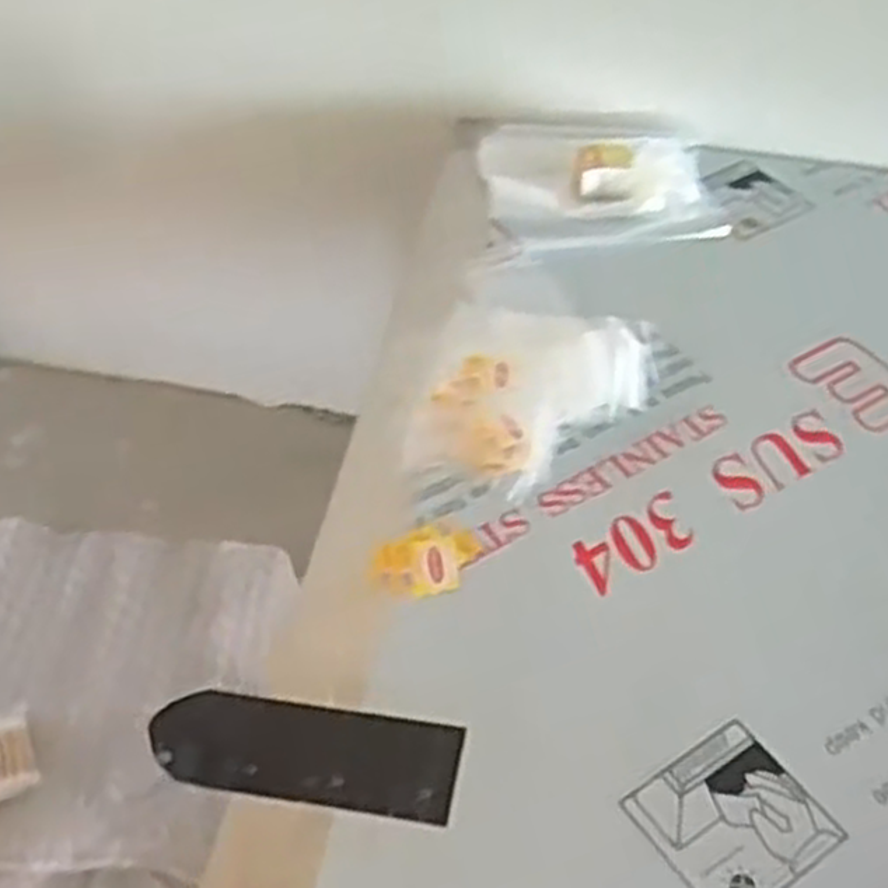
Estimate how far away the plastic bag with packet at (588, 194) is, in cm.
100.9
